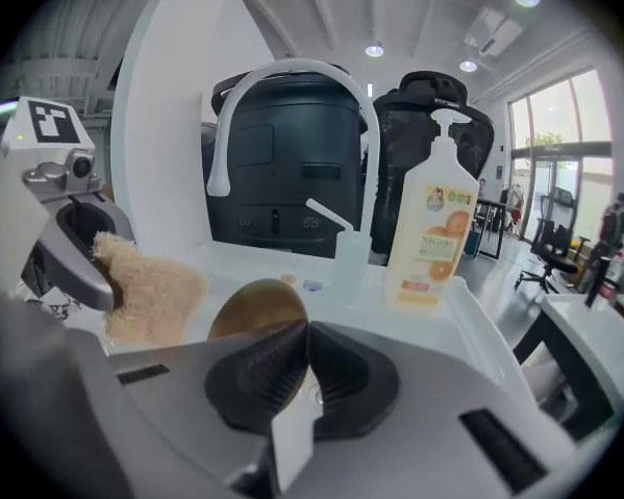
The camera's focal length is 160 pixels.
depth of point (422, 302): 21.3 cm.
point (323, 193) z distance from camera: 45.9 cm.
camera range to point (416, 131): 41.6 cm.
